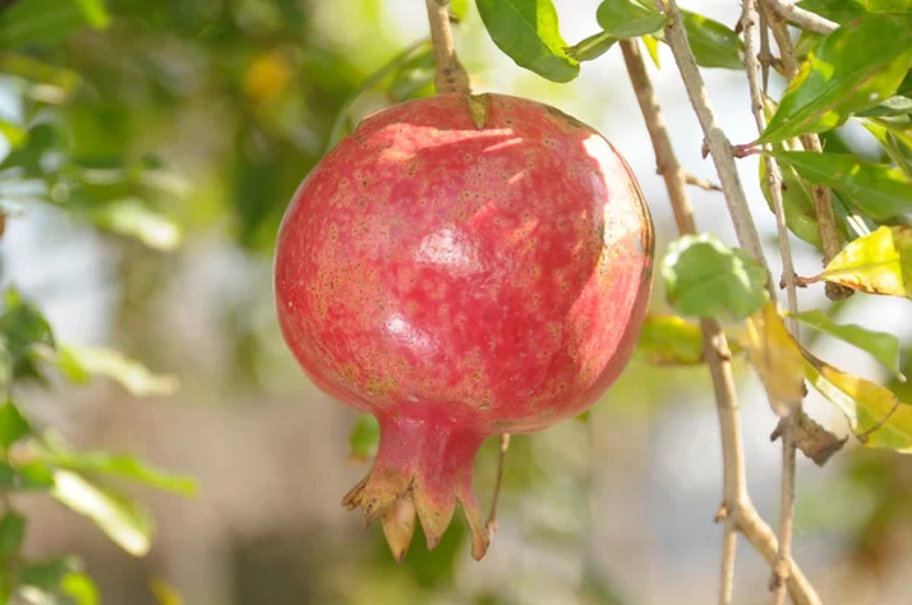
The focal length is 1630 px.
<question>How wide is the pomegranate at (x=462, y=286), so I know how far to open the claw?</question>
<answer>Approx. 3.3 in</answer>
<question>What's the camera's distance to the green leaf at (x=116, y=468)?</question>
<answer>Approx. 20.7 in</answer>
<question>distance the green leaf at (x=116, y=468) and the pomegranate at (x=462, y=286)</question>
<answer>Approx. 8.1 in</answer>
